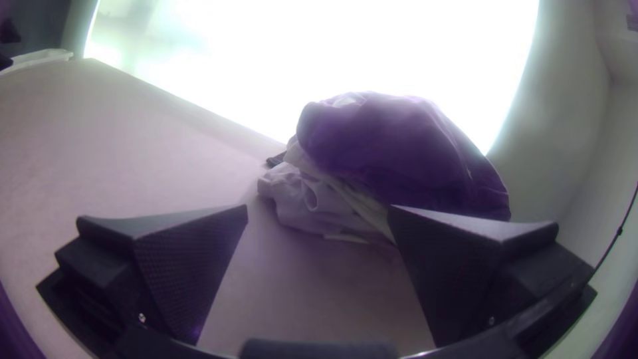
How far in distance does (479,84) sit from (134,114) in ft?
3.116

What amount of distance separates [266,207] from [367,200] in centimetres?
14.1

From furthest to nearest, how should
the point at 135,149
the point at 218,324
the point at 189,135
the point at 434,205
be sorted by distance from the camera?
the point at 189,135 → the point at 135,149 → the point at 434,205 → the point at 218,324

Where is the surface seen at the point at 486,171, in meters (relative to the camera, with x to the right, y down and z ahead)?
(0.217, 0.025, 0.240)

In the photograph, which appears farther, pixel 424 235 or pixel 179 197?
pixel 179 197

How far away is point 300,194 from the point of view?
0.976 ft

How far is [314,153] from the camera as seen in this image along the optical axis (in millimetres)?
262

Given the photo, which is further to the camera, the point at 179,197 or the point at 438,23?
the point at 438,23

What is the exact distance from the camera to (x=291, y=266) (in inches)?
9.21

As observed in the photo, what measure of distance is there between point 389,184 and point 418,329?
0.193m

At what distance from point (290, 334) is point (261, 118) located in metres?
0.580

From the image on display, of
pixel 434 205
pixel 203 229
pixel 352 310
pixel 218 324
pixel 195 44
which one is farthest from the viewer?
pixel 195 44

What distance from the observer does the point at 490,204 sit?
0.223 metres

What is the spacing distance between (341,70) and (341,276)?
531 mm

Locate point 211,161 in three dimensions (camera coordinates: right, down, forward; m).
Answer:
(-0.180, 0.016, 0.350)

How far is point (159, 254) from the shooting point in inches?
1.77

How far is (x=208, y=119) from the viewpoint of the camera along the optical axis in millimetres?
492

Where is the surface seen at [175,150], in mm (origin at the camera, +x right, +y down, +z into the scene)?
(-240, -3, 327)

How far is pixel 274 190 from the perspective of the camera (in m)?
0.312

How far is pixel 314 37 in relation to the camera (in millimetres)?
589

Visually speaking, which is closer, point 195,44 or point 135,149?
point 135,149

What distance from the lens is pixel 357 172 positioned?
0.262 meters

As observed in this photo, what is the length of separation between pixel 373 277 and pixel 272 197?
182mm
